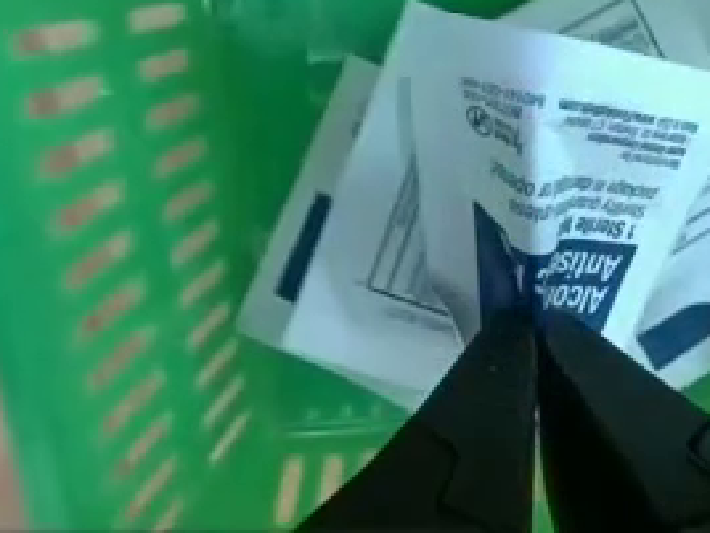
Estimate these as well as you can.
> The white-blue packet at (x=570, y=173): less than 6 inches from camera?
Yes
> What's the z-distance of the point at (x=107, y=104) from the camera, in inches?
About 5 inches from the camera.
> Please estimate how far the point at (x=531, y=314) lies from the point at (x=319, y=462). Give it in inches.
roughly 3 inches
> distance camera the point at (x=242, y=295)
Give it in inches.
Somewhere near 6 inches.
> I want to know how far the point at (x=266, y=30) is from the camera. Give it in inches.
The point at (x=266, y=30) sits about 6 inches away.
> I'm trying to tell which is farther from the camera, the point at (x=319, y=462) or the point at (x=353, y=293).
The more distant is the point at (x=319, y=462).
